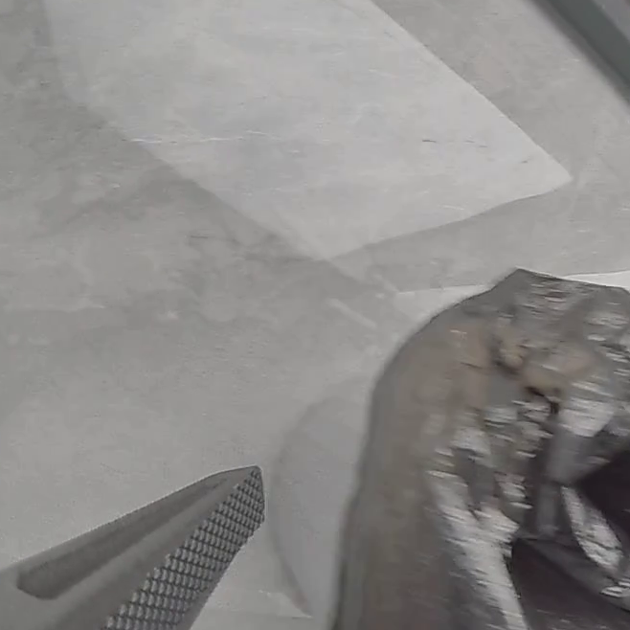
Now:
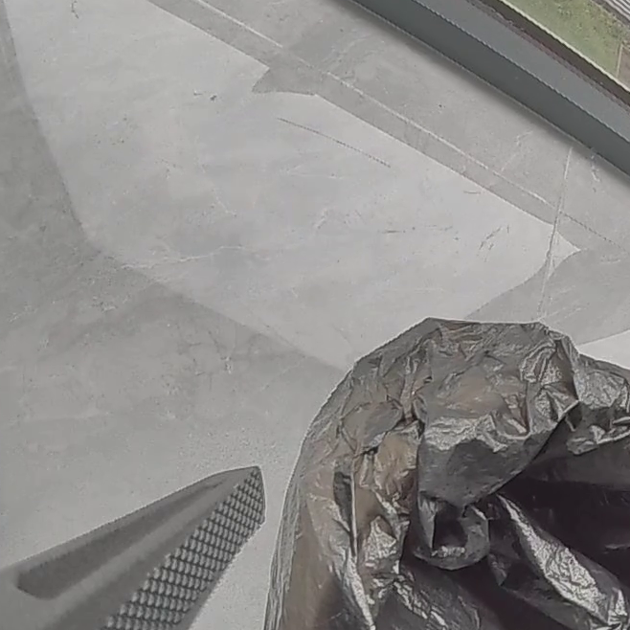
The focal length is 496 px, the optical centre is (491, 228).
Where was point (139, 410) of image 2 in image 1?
[137, 304]
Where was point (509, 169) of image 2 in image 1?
[552, 96]
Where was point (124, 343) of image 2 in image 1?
[127, 228]
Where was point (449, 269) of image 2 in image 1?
[480, 190]
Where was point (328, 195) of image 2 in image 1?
[369, 91]
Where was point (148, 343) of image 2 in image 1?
[154, 230]
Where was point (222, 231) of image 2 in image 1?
[250, 113]
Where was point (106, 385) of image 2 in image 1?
[102, 274]
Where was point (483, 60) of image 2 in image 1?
out of view
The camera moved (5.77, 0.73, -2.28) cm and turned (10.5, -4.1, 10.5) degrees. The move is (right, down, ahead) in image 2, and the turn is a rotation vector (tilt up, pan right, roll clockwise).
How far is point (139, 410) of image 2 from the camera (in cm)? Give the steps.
Match in image 1: (137, 304)
Lens distortion: too large to triangulate
Depth by eye ≈ 27.8 cm
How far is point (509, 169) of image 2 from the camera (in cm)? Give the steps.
Match in image 1: (552, 96)
Lens distortion: small
With the camera's turn undone = (552, 96) rotated by (-10.5, 4.1, -10.5) degrees = (569, 177)
Parallax in x = 569 - 509 = 60 px
Pixels from centre = 569 - 491 = 78 px
Depth = (focal length · move right - pixels from centre · move ahead) / parallax = (496 · 5.77 - 78 · (-2.28)) / 60 = (2861.92 - (-177.84)) / 60 = 3039.76 / 60 = 50.7 cm
